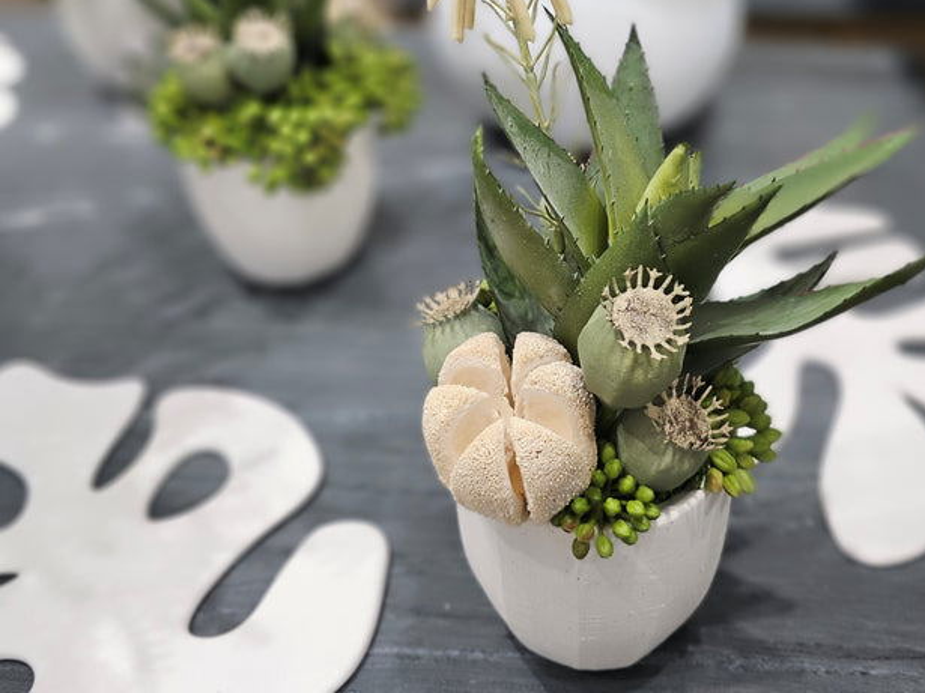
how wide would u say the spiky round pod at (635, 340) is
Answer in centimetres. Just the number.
3.4
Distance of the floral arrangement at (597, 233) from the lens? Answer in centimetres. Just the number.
58.3
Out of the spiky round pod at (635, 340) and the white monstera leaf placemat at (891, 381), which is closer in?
spiky round pod
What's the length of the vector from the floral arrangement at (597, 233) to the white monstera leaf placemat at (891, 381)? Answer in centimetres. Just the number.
22.9
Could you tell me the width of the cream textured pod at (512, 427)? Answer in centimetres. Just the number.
5.8
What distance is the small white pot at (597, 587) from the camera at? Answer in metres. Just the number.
0.563
